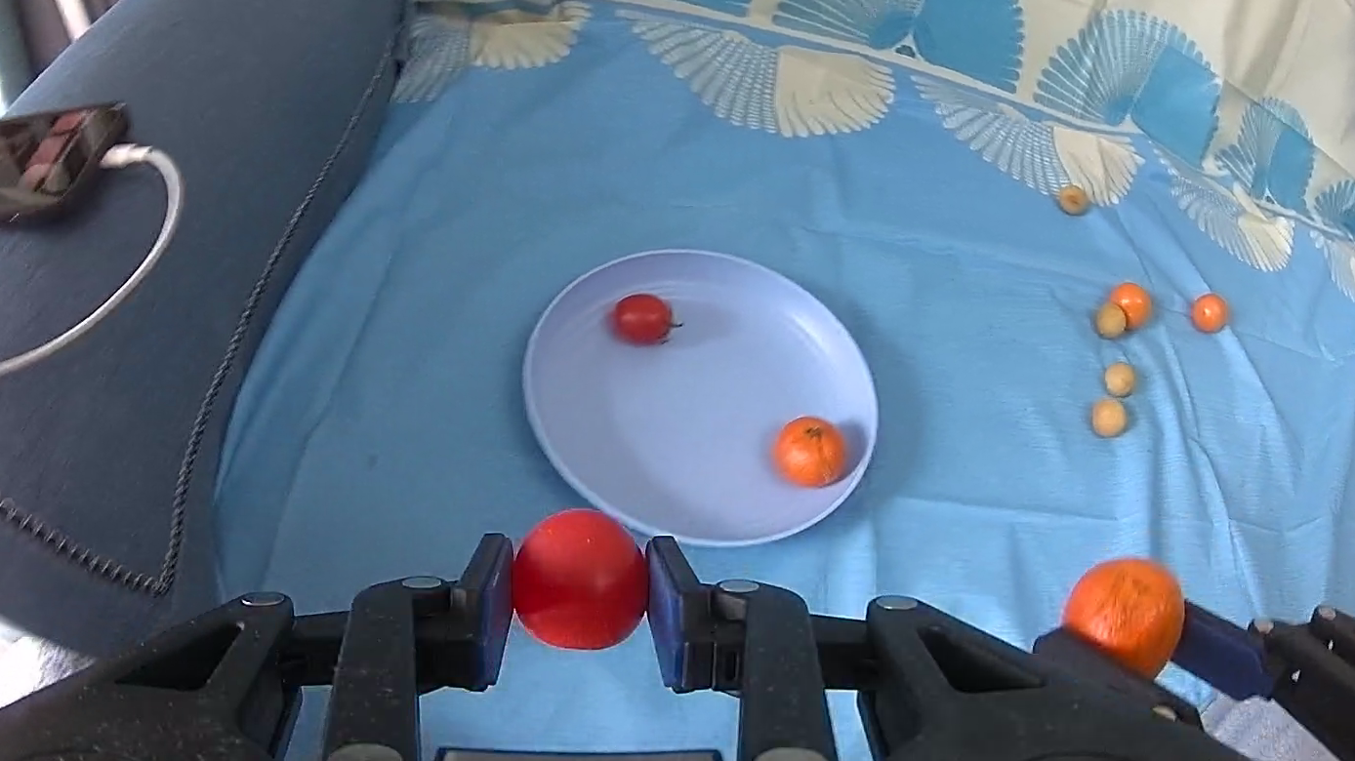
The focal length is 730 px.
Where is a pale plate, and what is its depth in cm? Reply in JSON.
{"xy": [682, 409], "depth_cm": 40.5}
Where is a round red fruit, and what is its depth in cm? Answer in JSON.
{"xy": [578, 593], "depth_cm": 13.3}
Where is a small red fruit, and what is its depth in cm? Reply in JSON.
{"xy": [640, 318], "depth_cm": 41.5}
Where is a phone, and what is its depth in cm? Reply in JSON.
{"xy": [3, 169], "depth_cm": 25.7}
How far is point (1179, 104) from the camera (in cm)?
57.2
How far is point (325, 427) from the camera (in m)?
0.384
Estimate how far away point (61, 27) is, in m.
0.591
